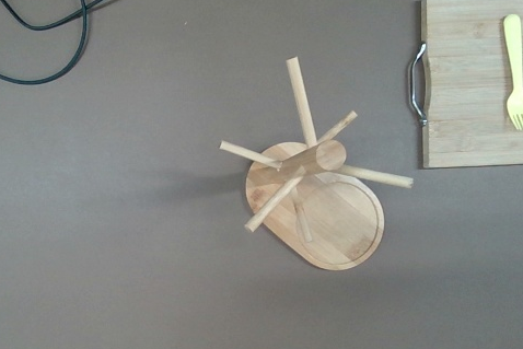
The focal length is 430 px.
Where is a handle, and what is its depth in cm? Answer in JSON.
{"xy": [512, 24], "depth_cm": 57.9}
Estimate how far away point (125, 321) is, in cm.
63.9
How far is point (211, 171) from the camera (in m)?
0.622
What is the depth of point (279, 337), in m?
0.638
